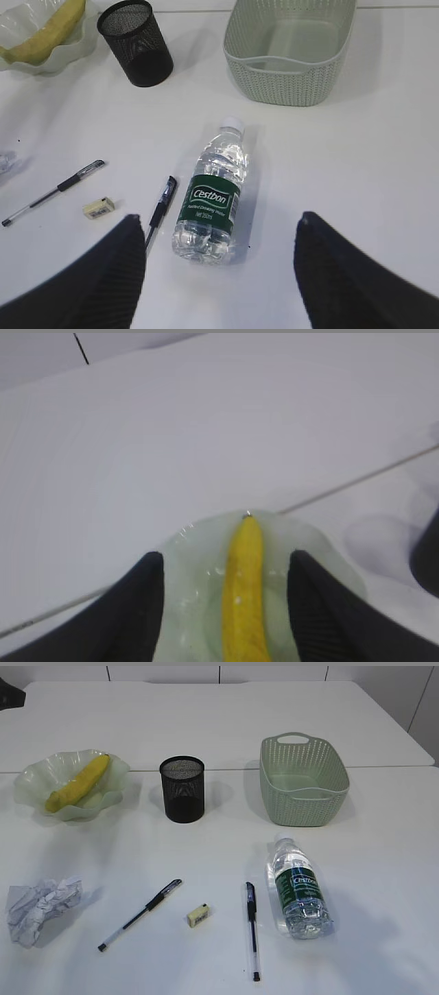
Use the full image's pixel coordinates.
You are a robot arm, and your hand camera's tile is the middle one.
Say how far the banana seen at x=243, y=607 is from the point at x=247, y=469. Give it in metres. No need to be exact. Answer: 0.23
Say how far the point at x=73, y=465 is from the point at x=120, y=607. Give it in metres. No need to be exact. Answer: 0.52
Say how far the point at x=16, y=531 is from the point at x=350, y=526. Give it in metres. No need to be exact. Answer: 0.44
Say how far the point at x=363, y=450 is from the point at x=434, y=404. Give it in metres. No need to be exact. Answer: 0.16
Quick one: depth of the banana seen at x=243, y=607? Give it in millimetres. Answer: 321
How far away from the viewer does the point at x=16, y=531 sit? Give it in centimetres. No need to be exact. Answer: 47
